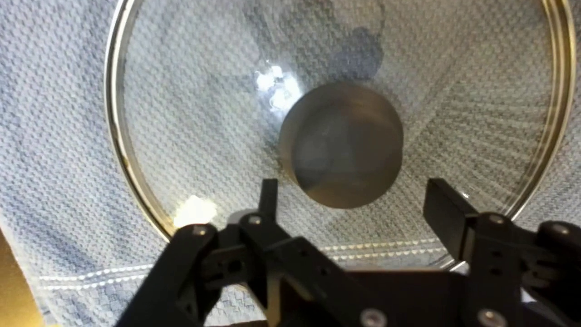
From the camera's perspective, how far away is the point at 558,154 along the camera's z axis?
219mm

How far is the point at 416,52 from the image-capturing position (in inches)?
7.62

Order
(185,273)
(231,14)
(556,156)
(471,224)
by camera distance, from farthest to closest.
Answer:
(556,156)
(231,14)
(471,224)
(185,273)

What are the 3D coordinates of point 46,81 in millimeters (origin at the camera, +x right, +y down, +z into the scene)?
(-148, -50, 201)

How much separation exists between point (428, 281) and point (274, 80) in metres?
0.14

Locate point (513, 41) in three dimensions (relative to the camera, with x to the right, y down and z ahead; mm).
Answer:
(127, -71, 192)

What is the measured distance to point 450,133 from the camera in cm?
21.2

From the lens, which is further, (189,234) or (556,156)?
(556,156)

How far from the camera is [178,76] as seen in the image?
19.8cm

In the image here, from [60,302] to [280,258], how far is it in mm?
255

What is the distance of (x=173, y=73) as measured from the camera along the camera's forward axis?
197 mm

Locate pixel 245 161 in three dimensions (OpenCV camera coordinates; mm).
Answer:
(-31, -2, 219)

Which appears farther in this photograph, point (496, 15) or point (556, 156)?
point (556, 156)

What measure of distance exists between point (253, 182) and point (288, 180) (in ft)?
0.08

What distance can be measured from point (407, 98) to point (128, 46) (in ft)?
0.55

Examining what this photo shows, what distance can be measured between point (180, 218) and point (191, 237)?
13.6 cm

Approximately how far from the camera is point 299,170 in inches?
6.65

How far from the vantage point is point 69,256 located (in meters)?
0.24

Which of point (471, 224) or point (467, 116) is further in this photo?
point (467, 116)

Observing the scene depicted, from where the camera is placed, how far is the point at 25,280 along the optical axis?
262 mm

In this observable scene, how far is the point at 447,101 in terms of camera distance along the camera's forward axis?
0.20 m

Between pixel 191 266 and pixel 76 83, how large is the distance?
16.5 cm

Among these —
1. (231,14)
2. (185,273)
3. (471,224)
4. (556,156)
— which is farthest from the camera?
(556,156)
